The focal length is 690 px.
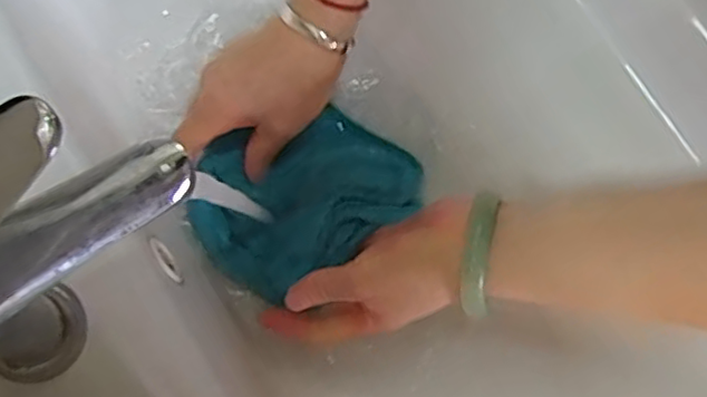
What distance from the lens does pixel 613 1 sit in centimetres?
45.5

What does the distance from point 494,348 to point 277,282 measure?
5.68 inches

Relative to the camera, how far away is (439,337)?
44.1 cm

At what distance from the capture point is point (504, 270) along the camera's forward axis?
338 millimetres

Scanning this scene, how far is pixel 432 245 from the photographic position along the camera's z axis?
35.9cm

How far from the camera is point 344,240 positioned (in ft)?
1.453

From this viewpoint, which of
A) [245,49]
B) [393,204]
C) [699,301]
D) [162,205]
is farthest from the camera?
[393,204]

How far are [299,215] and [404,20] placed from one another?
0.154 m

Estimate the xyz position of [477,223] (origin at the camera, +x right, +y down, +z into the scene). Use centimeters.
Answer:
(6.3, 1.3, 35.2)

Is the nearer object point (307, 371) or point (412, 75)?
point (307, 371)

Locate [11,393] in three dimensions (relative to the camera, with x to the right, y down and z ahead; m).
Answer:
(-0.170, 0.097, 0.344)

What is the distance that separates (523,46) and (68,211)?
0.332m

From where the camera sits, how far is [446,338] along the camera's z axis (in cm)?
44.0

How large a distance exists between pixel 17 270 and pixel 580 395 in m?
0.310

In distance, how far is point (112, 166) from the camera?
0.837ft

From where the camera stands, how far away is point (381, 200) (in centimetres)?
46.5

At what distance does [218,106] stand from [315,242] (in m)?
0.104

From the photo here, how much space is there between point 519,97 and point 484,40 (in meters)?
0.046

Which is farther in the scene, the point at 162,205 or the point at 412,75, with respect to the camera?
the point at 412,75

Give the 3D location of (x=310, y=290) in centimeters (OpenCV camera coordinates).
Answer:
(-2.6, 5.5, 41.3)

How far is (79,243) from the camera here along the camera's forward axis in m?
0.249

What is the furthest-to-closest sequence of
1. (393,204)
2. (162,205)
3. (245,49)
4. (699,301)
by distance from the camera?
(393,204) > (245,49) > (699,301) > (162,205)

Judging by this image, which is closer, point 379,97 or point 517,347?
point 517,347
